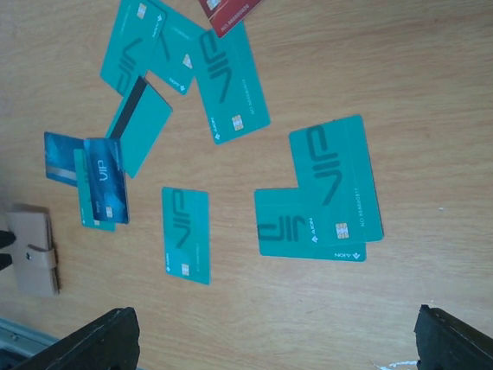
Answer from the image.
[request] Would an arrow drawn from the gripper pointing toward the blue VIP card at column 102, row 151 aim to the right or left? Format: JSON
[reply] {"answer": "left"}
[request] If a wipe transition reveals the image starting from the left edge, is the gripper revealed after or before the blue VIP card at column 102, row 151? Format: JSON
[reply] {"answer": "after"}
